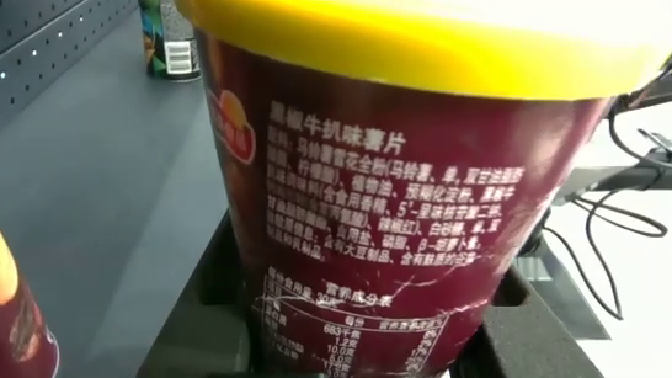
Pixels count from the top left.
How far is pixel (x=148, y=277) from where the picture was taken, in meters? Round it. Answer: 0.24 meters
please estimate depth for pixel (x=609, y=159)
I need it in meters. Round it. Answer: 0.48 meters
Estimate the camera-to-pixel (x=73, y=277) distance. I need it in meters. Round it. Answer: 0.24 meters
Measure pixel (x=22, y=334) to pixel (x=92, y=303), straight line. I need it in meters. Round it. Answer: 0.07 meters
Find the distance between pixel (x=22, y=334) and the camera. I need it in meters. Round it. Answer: 0.16 meters
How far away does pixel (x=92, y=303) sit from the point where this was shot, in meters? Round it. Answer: 0.23 meters
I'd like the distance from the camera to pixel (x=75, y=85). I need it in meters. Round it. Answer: 0.45 meters
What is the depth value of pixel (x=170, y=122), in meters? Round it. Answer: 0.40 meters
